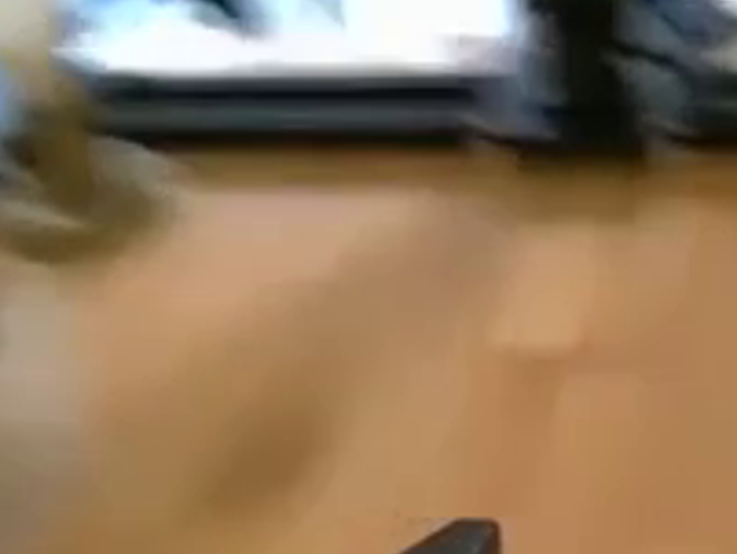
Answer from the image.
(1) Could you work out the distance between point (240, 515) and point (12, 438)? In centimeters, please. Tell me briefly.
Solution: About 13.0 centimetres.
(2) how far away is point (203, 265) from the camera in this shot
In centimeters, please. Tell me briefly.
Solution: 67.4 centimetres, roughly.
(3) What is the depth value of point (335, 357)? In centimeters, please. Answer in a sentence.
Solution: The camera is 58.5 centimetres from point (335, 357).
(4) Please report the distance between the lens and point (12, 489). In centimeters, please. Tell me briefly.
Solution: Looks like 54.8 centimetres.
